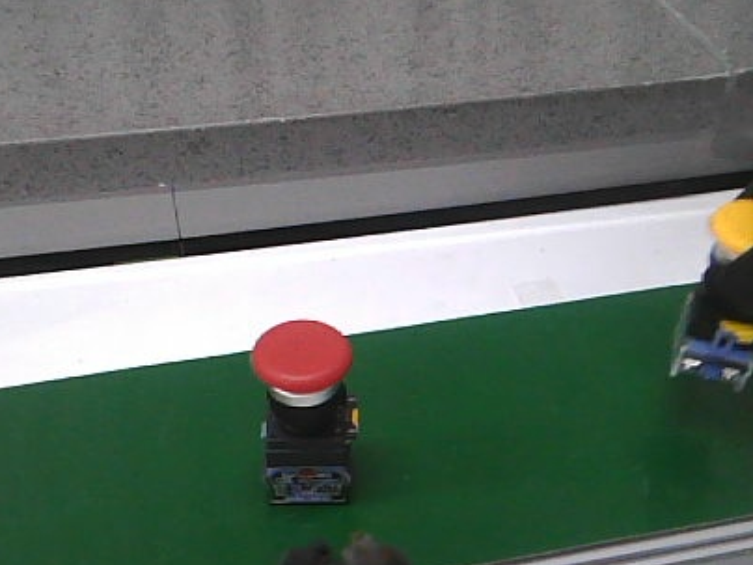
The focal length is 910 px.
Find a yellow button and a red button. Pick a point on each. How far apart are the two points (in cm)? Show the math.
Yellow button: pixel (740, 224), depth ≈ 35.0 cm
Red button: pixel (302, 357), depth ≈ 32.9 cm
Difference in the image plane ≈ 17.4 cm
Depth difference = 35.0 - 32.9 = 2.1 cm
Distance = √(difference in the image plane² + depth difference²) = √(17.4² + 2.1²) = 17.5 cm
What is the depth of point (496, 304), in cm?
58.0
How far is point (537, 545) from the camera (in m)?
0.363
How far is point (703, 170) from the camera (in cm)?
66.1
